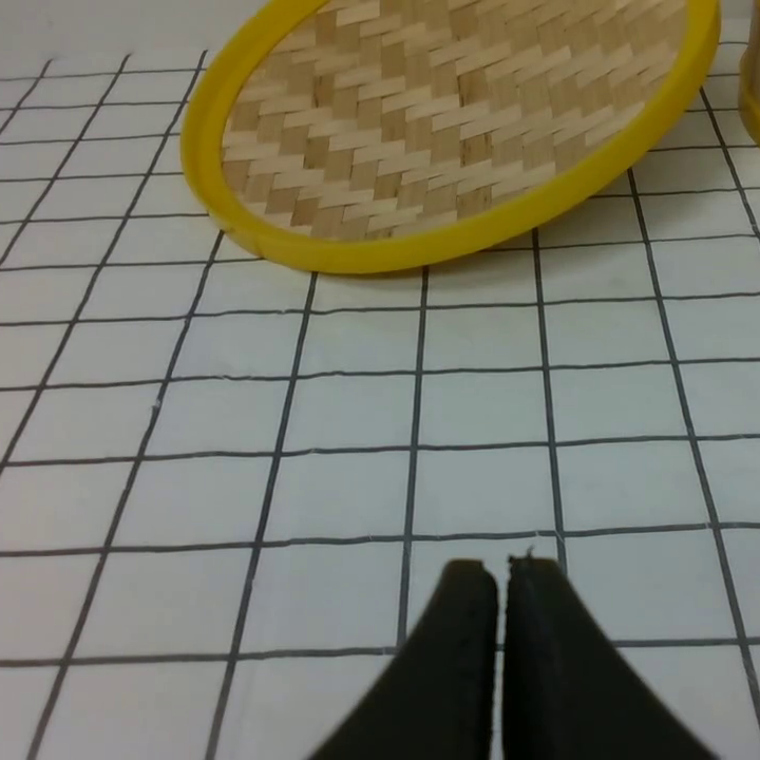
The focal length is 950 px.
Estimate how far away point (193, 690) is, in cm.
25.7
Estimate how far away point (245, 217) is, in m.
0.398
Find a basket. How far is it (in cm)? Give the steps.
Location: (407, 125)
Endpoints: (182, 136), (662, 136)
Apparent size = 662 - 182 = 480 px
Physical size ≈ 20.0 cm
Depth = focal length · physical size / apparent size = 950 · 20.0 / 480 = 39.6 cm
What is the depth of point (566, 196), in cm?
36.6
